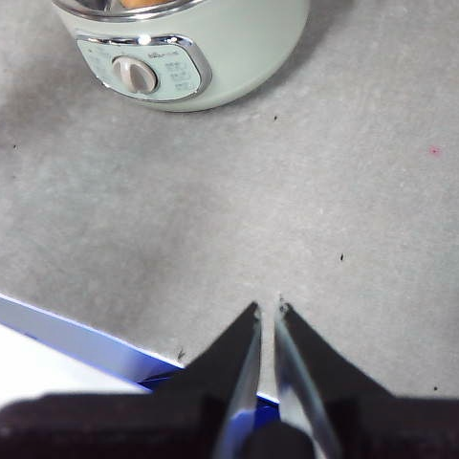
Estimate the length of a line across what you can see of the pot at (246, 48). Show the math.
Physical size: about 19.3 cm
Edges: (82, 56), (289, 56)
Apparent size = 289 - 82 = 207 px
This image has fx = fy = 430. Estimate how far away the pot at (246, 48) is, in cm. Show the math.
Distance from the camera = focal length * physical size / apparent size = 430 * 19.3 / 207 = 40.1 cm
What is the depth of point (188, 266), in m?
0.400
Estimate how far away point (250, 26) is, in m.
0.373
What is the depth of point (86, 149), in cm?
46.7
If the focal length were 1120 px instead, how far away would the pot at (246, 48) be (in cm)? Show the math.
Distance from the camera = focal length * physical size / apparent size = 1120 * 19.3 / 207 = 104.4 cm
